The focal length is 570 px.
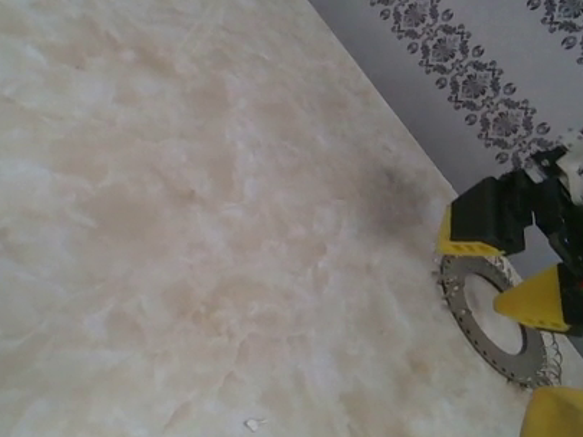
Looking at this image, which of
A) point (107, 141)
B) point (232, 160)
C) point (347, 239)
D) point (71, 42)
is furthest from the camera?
point (347, 239)

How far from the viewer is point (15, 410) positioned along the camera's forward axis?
0.772 feet

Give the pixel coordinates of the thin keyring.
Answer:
(521, 368)

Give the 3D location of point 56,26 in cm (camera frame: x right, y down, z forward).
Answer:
(-16.9, -13.9, 38.9)

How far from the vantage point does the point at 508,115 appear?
2.282 feet

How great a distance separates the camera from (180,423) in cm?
28.4

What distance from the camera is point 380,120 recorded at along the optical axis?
655 mm

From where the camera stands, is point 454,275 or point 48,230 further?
point 454,275

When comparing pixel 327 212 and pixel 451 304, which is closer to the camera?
pixel 327 212

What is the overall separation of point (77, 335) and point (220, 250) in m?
0.121

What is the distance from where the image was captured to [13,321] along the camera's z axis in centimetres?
25.5

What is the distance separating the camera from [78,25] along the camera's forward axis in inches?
16.00

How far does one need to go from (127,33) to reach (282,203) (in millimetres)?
184

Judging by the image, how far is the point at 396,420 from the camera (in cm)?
39.0

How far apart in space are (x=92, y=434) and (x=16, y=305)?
0.071m

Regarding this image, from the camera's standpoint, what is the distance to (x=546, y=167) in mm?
480

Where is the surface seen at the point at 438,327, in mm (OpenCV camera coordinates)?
(122, 91, 490)

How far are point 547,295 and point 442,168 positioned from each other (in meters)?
0.292
